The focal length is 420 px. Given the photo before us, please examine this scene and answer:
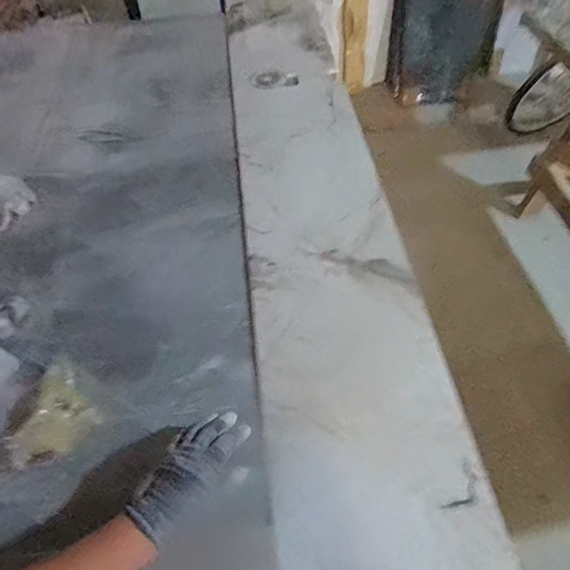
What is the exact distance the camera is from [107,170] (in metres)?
0.985

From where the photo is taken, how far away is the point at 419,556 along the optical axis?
0.487 meters

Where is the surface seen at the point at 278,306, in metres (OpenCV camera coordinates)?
(-0.011, 0.037, 0.717)

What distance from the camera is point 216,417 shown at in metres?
0.538

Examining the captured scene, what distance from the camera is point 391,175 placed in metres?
2.498

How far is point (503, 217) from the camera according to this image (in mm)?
2024

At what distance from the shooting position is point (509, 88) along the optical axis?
2438 mm

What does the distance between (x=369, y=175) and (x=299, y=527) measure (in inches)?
26.29

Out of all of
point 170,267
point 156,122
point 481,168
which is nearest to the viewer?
point 170,267

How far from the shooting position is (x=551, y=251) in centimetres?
177.7

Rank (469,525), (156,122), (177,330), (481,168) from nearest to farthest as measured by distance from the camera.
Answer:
1. (469,525)
2. (177,330)
3. (156,122)
4. (481,168)

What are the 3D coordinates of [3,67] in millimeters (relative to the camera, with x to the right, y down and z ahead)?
(-790, -607, 1229)

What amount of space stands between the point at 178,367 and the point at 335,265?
327mm

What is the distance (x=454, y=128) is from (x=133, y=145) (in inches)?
72.45

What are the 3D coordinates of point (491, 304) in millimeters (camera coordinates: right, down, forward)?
(1046, 103, 2103)

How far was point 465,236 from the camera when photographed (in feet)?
7.324

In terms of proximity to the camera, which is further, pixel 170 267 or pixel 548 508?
pixel 548 508

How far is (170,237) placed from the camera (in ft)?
2.723

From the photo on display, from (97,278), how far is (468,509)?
0.706m

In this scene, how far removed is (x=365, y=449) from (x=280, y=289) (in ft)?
1.001

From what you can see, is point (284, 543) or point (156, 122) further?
point (156, 122)

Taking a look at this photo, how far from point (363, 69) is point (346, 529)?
253.6 centimetres

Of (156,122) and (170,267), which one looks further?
(156,122)
